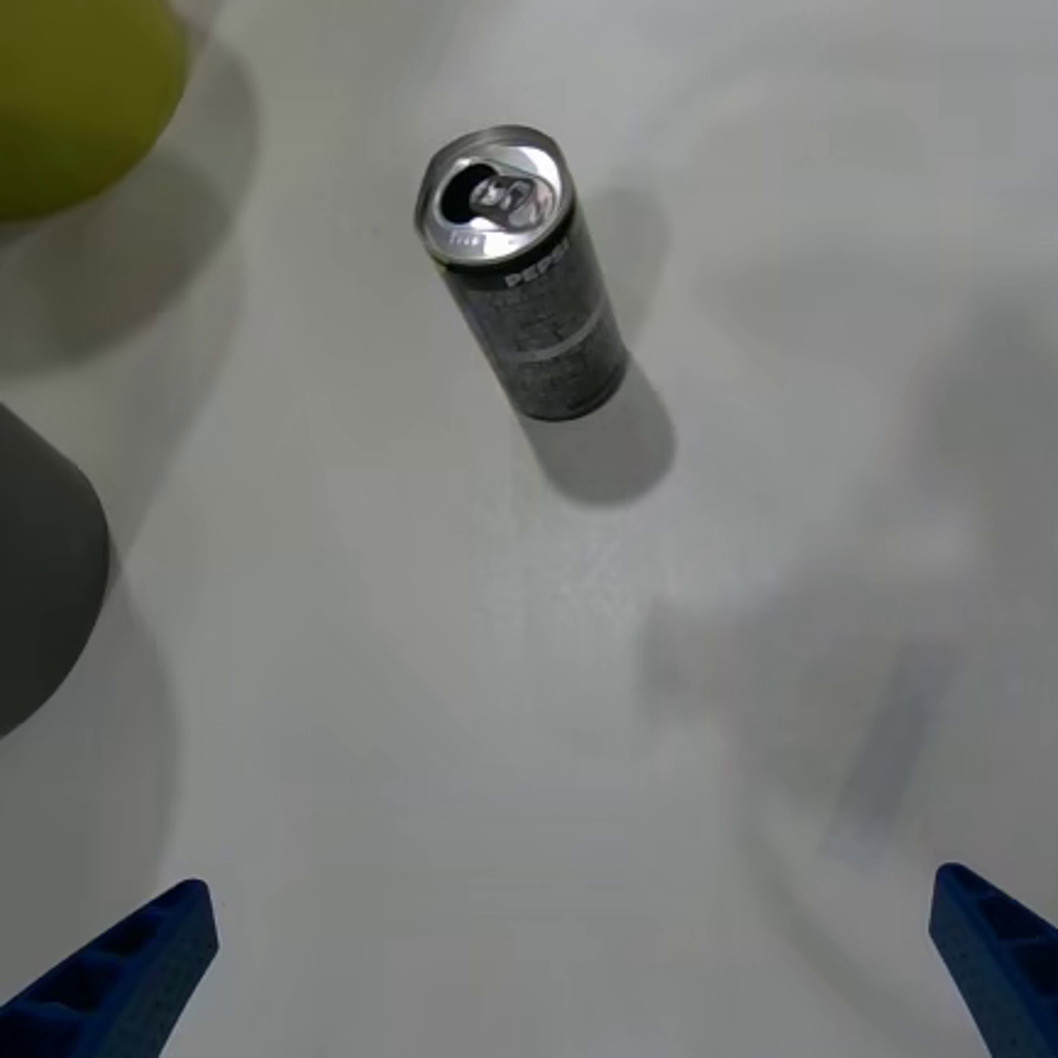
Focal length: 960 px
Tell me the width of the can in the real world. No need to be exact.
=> 50 millimeters
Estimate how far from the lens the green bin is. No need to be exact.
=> 431 millimeters
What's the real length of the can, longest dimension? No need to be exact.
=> 112 millimeters
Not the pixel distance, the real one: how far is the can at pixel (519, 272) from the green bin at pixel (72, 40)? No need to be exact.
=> 293 millimeters
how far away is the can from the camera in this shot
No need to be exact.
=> 301 millimeters
